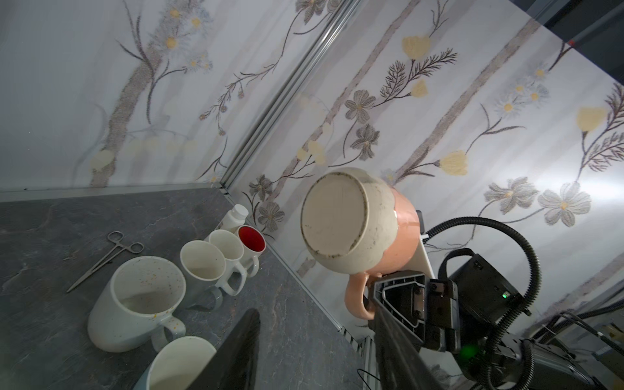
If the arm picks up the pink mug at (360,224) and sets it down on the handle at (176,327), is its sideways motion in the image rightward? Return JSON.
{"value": "no"}
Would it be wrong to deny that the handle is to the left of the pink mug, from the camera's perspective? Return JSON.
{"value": "yes"}
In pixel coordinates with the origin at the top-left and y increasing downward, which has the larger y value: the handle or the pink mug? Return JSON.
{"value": "the handle"}
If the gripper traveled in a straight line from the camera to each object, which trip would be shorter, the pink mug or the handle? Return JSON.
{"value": "the pink mug"}
